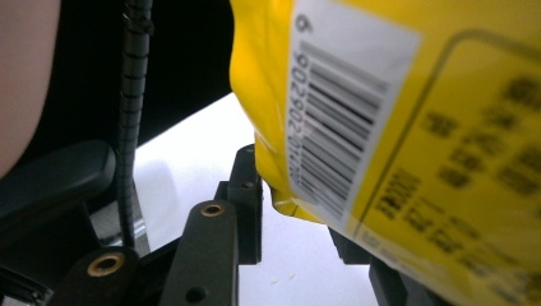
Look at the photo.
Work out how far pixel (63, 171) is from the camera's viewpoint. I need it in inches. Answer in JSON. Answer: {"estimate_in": 10.2}
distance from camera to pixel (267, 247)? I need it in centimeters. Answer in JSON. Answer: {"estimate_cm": 22.9}
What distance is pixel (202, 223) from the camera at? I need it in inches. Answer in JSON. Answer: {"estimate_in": 2.7}
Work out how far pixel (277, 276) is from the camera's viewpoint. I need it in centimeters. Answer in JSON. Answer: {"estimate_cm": 21.0}
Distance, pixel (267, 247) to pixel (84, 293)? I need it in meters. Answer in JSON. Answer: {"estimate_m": 0.188}
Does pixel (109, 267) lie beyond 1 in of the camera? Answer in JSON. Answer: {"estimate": true}
